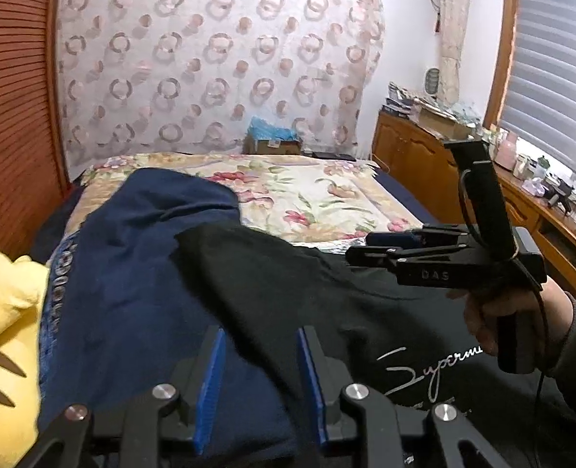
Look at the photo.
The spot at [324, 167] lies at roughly 1451 mm from the camera.
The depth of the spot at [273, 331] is 202 mm.
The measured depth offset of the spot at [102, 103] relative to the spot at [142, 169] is 1296 mm.
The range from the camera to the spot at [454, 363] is 260 mm.
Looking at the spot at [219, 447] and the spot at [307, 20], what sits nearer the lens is the spot at [219, 447].
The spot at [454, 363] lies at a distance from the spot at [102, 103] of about 2159 mm.
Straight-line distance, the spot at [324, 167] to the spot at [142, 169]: 1261 mm.
